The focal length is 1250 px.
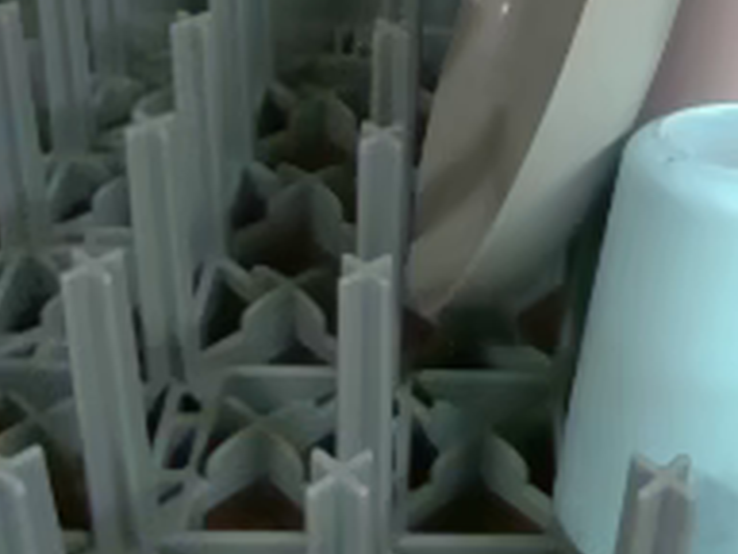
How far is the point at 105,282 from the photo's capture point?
10.22 inches

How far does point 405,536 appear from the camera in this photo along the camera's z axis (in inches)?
11.75

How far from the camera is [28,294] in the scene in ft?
1.237

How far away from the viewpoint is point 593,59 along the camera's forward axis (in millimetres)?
243

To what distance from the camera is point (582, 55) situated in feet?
0.793

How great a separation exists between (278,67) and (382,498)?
22.9 centimetres

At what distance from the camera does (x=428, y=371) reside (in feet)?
1.155

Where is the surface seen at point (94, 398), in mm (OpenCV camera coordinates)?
(-55, 24, 276)

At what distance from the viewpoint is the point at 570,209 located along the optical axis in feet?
0.848

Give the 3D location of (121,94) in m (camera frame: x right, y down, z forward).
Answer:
(-0.086, -0.066, 0.458)

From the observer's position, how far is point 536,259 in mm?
268

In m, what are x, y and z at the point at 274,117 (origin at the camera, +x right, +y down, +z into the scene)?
(-0.033, -0.059, 0.464)

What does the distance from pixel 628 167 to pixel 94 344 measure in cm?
11.3

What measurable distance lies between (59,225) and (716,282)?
236mm

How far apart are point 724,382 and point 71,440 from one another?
0.169m

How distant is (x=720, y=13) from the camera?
327 mm
